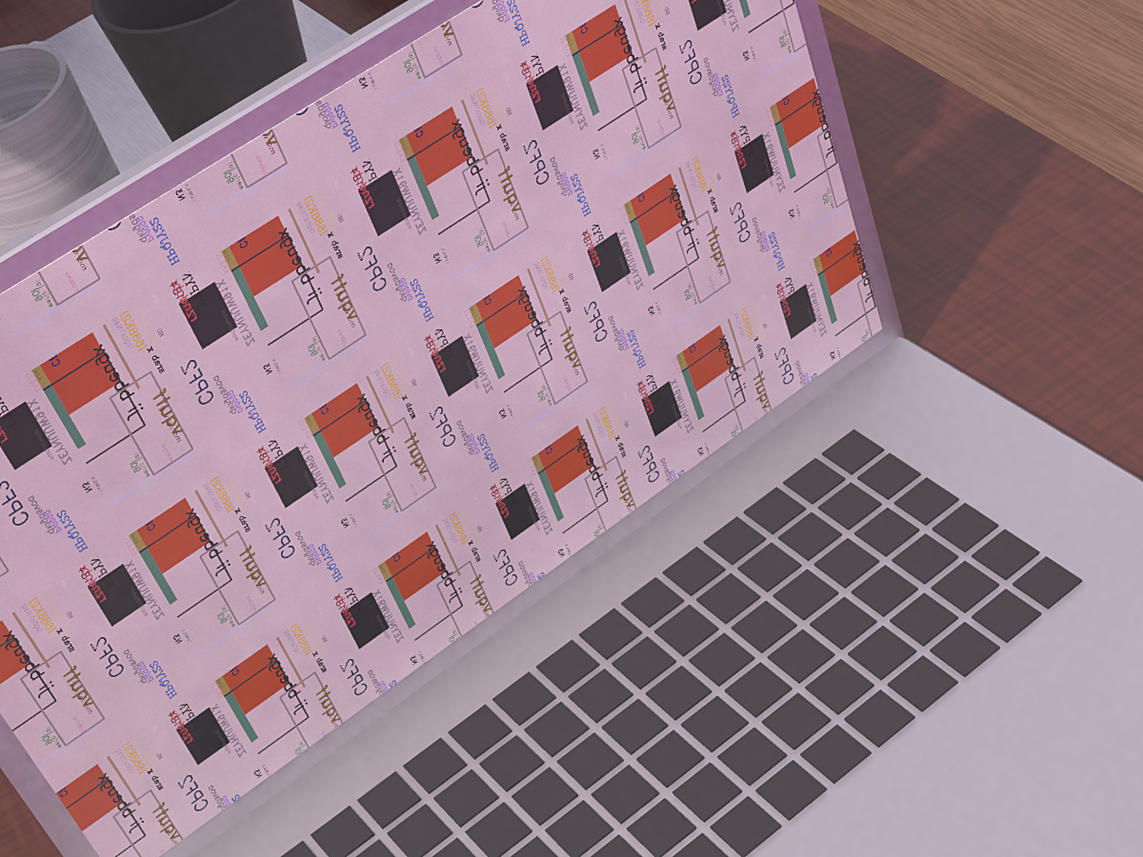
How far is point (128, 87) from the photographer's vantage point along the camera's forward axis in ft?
3.481

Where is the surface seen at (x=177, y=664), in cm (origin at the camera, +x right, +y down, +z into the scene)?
(-12.5, 7.5, 64.4)

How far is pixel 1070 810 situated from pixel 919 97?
1.288 ft

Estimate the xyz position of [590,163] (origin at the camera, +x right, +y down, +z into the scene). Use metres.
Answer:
(0.006, -0.087, 0.662)

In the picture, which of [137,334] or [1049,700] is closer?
[137,334]

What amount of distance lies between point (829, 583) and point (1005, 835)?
11.9 centimetres

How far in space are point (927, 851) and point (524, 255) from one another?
0.226 meters

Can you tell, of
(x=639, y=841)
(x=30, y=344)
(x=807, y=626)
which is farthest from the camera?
(x=807, y=626)

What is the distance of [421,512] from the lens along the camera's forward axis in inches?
26.64

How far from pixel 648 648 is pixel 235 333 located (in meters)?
0.183

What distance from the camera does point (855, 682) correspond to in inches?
26.03

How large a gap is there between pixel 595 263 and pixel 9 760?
0.246 m

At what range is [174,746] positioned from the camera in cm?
65.5

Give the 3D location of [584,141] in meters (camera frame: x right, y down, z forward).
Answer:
(0.004, -0.093, 0.658)

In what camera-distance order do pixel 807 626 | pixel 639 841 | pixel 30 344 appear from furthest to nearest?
pixel 807 626 > pixel 639 841 > pixel 30 344

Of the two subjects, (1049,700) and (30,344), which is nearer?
(30,344)

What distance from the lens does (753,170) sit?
70.3 centimetres

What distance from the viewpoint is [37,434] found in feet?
1.925

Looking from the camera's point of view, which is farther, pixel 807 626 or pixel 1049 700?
pixel 807 626

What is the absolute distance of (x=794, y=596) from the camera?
0.694m

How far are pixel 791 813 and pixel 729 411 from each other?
16.7 cm

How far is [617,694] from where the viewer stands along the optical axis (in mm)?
681

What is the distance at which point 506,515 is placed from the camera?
0.698 metres
